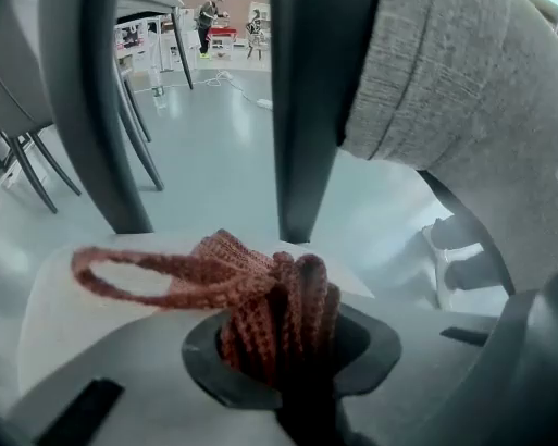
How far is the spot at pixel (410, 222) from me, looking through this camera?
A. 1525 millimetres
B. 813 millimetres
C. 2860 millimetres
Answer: B
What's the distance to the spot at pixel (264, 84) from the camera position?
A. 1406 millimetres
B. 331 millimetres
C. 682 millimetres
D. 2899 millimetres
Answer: A
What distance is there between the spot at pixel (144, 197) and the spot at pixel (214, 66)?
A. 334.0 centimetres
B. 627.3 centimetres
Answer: A
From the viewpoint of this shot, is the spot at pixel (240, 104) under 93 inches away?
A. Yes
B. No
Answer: A
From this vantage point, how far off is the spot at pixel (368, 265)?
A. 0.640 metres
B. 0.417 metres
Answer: A
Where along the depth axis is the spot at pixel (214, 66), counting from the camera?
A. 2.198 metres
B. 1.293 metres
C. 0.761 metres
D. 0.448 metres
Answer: A
